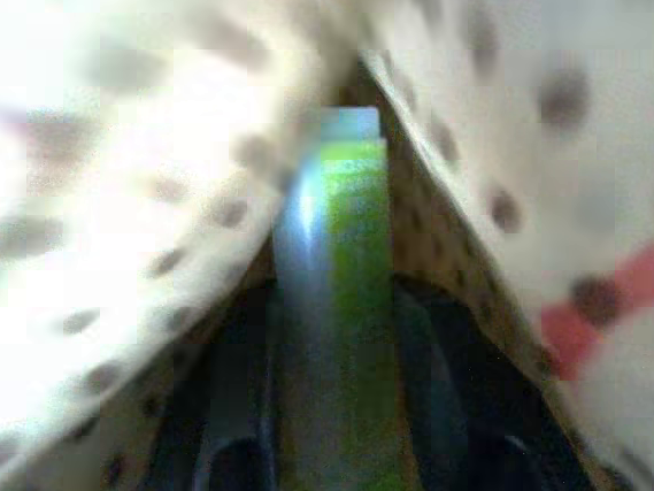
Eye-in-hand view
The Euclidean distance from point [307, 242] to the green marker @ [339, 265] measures 0.8 centimeters.
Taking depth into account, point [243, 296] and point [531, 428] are 5.0 centimeters apart.
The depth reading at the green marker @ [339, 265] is 8.7 centimeters.
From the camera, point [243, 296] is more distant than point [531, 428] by 2.1 centimeters.
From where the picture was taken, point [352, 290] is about 8.8 centimeters away.
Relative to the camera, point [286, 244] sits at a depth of 8.7 centimeters.
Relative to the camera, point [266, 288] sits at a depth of 8.4 centimeters.
